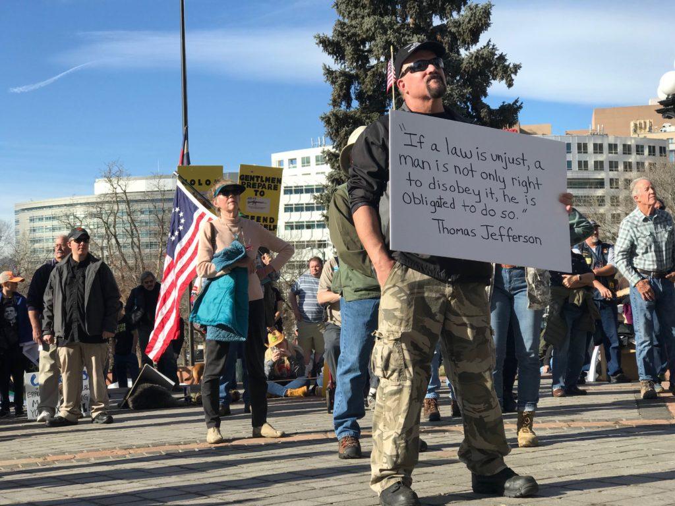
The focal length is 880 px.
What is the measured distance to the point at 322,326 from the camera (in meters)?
14.8

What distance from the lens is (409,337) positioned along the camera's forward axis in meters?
4.41

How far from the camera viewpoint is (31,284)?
1083 cm

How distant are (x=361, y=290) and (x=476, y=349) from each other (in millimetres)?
1966

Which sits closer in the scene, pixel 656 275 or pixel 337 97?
pixel 656 275

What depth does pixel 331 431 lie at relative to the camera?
7898mm

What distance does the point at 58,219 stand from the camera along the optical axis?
57562mm

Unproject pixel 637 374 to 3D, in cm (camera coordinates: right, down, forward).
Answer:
(453, 184, 1330)

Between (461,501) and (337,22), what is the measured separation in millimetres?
32003

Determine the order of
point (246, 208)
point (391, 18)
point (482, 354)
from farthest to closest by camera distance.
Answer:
1. point (391, 18)
2. point (246, 208)
3. point (482, 354)

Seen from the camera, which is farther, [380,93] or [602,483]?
[380,93]

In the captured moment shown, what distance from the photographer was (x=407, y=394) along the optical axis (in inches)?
172

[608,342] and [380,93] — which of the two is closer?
[608,342]

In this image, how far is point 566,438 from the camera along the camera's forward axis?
666 cm

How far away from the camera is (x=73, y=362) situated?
9992 millimetres

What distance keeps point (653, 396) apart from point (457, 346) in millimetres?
5827

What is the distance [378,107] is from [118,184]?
2488 centimetres

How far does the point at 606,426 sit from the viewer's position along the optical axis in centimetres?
730

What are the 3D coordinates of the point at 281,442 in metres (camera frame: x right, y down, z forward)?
(-0.46, 1.55, 7.18)

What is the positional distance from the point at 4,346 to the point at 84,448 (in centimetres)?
546

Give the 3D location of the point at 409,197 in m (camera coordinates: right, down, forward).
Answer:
(0.36, -0.28, 4.41)

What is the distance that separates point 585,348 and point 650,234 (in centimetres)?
224

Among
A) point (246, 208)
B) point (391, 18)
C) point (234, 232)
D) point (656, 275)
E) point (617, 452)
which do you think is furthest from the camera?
point (391, 18)
